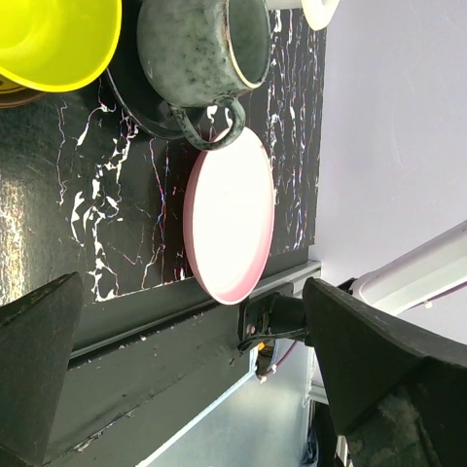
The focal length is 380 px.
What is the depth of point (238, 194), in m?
0.466
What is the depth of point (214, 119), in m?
0.418
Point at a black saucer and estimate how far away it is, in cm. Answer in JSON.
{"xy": [150, 111], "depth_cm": 30.8}
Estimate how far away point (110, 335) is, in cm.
31.8
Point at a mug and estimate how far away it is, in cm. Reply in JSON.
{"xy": [203, 49], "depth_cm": 25.3}
